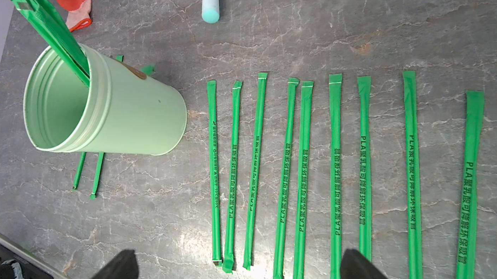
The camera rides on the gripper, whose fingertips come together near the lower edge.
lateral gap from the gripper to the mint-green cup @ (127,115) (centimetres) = 12 to the left
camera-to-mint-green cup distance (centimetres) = 26
